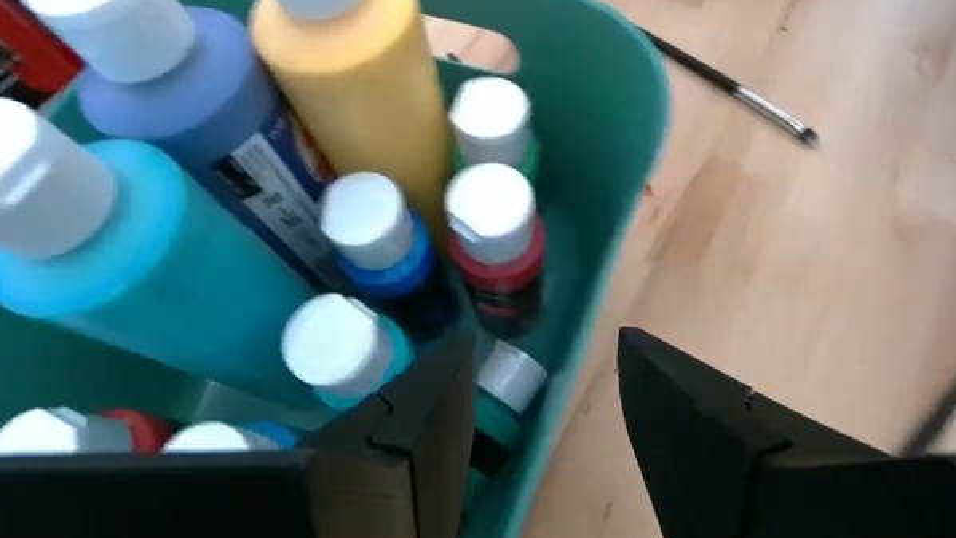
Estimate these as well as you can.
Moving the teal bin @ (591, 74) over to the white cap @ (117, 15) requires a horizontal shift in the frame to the left.
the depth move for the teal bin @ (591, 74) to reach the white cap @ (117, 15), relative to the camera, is closer
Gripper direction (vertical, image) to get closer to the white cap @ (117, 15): up.
